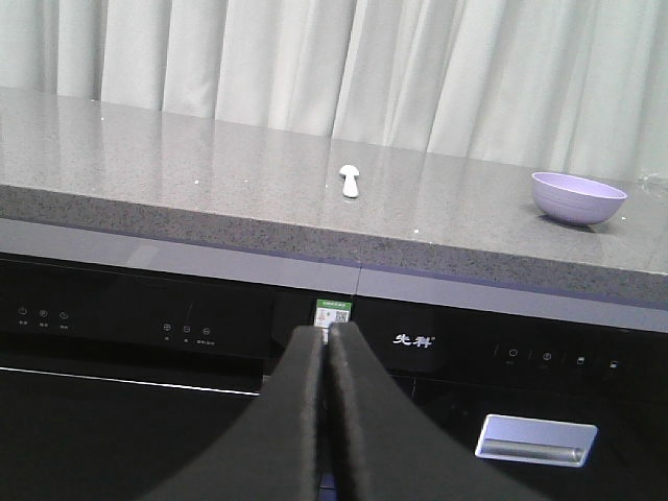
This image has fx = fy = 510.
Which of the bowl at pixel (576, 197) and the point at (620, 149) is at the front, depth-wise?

Should be the bowl at pixel (576, 197).

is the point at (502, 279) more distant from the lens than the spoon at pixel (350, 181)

Nope.

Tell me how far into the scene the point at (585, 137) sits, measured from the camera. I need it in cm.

Depth: 123.7 cm.

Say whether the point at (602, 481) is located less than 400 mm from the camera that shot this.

Nope.

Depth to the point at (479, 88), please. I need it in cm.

Estimated at 116.7 cm.

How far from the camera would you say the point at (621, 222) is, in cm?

85.0 cm or so.

